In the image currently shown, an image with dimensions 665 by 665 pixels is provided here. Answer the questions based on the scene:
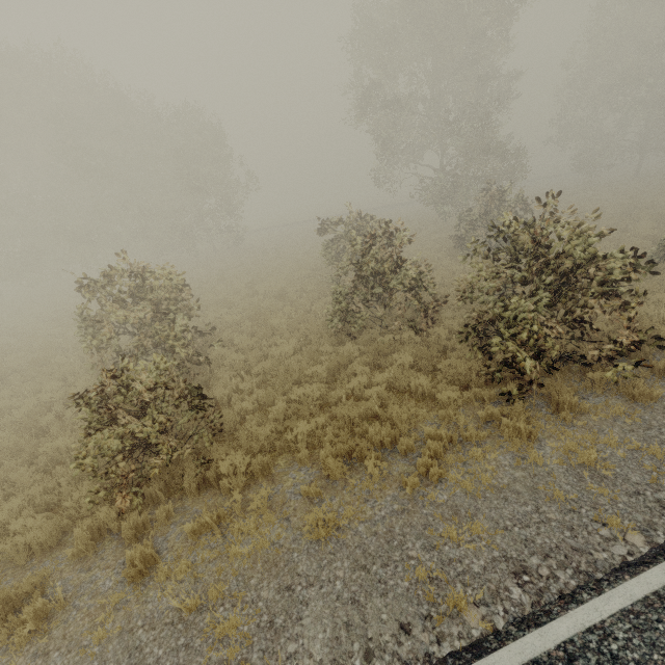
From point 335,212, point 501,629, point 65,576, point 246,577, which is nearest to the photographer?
point 501,629

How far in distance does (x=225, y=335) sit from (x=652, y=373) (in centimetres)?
1161

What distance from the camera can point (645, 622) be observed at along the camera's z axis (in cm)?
333

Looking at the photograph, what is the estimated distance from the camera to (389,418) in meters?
6.82

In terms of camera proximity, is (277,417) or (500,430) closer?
(500,430)

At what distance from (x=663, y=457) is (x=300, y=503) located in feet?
18.6

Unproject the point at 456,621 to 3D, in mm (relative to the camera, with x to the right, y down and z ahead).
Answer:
(1379, 3213, 3691)

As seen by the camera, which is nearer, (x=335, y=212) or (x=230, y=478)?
(x=230, y=478)

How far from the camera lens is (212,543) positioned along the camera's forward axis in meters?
5.03

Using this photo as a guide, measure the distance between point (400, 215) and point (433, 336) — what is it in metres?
29.4

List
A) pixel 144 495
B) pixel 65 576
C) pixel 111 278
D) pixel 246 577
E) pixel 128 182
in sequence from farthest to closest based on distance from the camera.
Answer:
pixel 128 182 → pixel 111 278 → pixel 144 495 → pixel 65 576 → pixel 246 577

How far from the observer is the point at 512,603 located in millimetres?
3764

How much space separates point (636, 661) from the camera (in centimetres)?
309

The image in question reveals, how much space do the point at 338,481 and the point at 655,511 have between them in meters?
4.40

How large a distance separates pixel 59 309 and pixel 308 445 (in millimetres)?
21193

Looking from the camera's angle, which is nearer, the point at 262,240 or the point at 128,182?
the point at 128,182

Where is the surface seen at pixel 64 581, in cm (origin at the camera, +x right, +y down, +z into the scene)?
(-392, 364, 487)

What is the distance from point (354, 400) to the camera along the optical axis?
26.5 ft

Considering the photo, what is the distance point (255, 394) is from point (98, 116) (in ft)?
93.2

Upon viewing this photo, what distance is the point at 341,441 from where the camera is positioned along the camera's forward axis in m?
6.22

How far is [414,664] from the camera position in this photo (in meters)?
3.42

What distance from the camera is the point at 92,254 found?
85.8 feet
